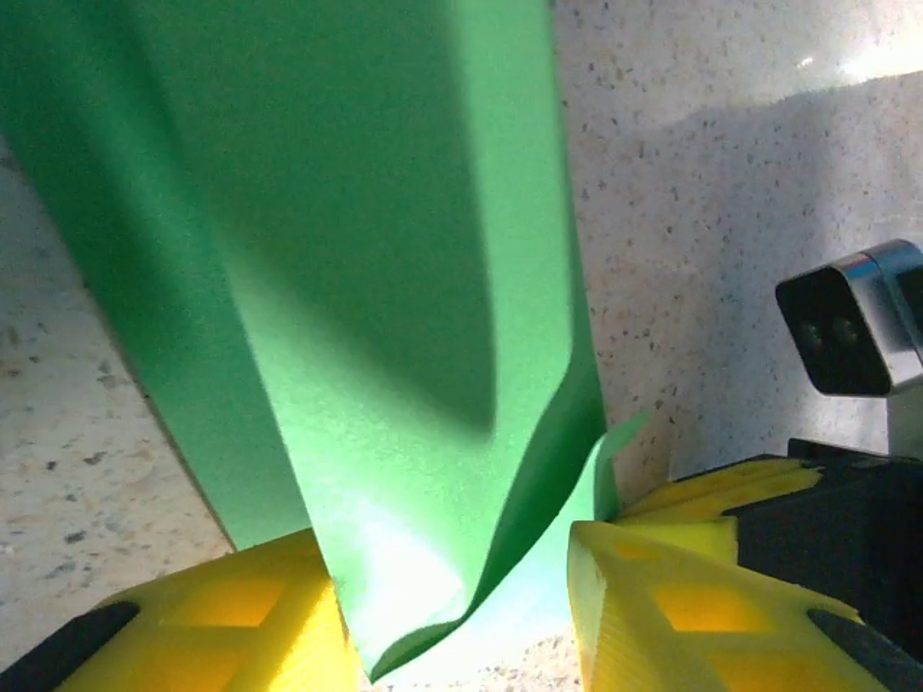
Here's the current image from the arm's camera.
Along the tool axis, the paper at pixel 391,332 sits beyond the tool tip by 1.0 inches.
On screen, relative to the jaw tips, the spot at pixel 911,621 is lower.
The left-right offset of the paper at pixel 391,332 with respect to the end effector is 0.6 inches to the left.
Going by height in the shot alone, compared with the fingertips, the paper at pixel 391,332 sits higher.
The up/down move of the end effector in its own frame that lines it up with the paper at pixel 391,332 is 1.1 inches up.
